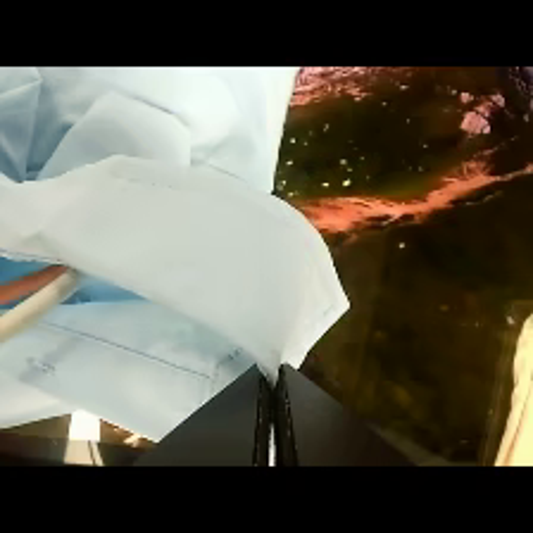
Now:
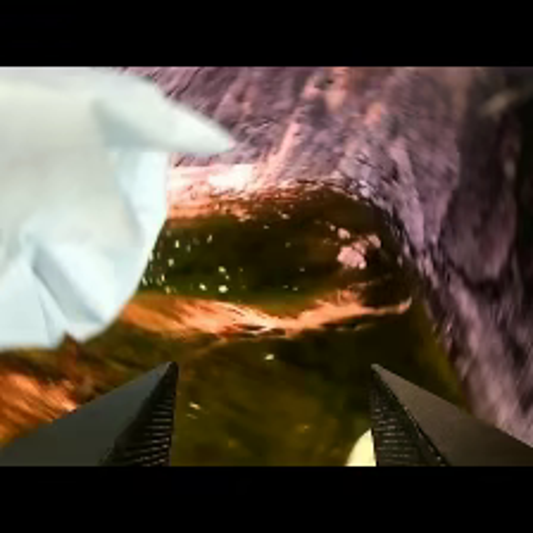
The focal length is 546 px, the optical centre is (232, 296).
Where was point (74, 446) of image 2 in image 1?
on the gripper
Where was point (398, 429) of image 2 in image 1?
on the gripper
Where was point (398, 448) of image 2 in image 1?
on the gripper
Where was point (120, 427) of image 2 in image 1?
on the gripper
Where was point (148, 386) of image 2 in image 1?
on the gripper
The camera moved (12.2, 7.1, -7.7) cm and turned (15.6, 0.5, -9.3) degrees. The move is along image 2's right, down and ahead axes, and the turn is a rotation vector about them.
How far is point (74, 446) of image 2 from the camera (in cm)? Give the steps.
Same point in image 1: it moves with the camera, so can't triangulate
Depth ≈ 10.8 cm
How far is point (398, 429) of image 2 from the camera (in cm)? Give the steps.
Same point in image 1: it moves with the camera, so can't triangulate
Depth ≈ 14.3 cm
